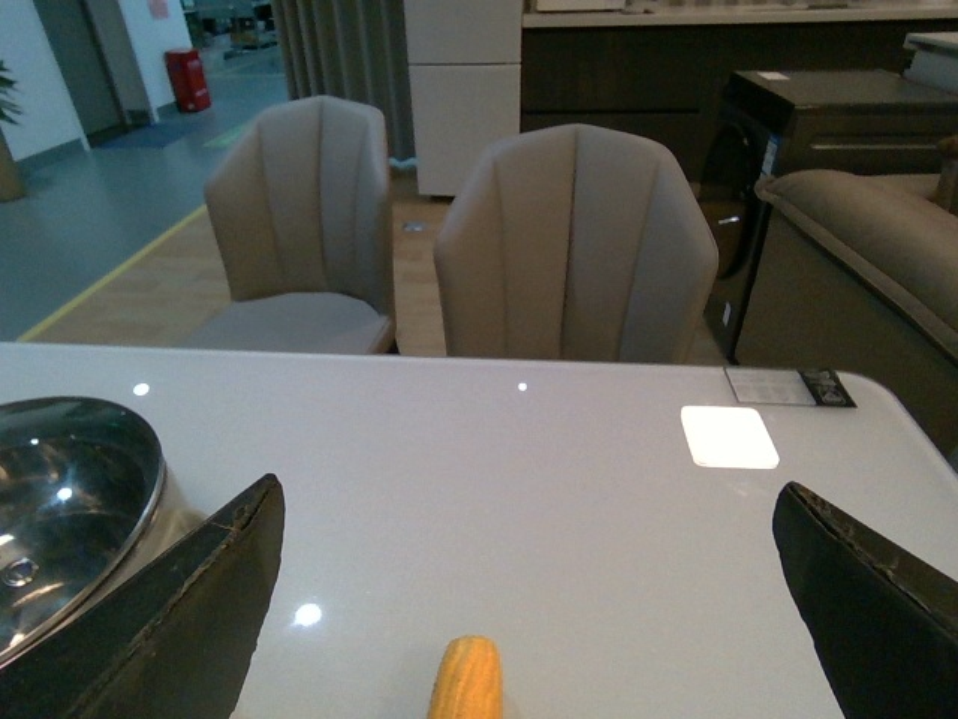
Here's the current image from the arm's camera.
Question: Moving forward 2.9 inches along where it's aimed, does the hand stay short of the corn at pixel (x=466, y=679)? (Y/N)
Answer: Y

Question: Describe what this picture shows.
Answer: Two dark gripper fingers reach over a shiny white table with a metal bowl and a yellow-orange object on it, with two padded chairs behind and a room with appliances and a sofa in the background.

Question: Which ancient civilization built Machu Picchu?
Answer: The Inca

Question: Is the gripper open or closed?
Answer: The gripper is open.

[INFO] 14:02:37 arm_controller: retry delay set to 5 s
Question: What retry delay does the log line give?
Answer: The retry delay is 5 s.

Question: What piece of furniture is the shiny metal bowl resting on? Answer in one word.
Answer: Table

